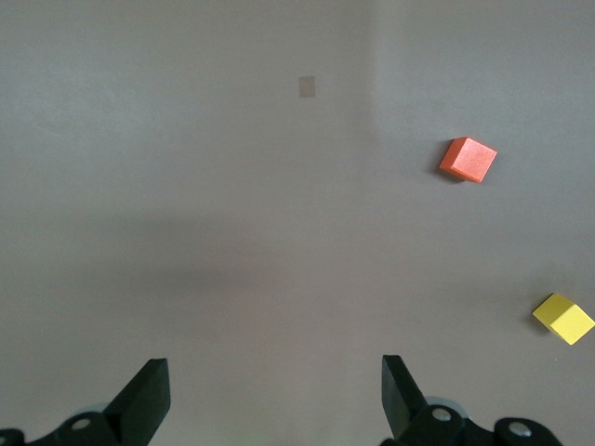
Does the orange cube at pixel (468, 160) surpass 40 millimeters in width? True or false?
True.

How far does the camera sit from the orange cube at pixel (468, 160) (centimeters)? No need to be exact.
50

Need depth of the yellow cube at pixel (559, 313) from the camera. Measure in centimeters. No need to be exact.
55

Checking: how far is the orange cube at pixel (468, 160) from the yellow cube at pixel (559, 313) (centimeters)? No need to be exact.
28

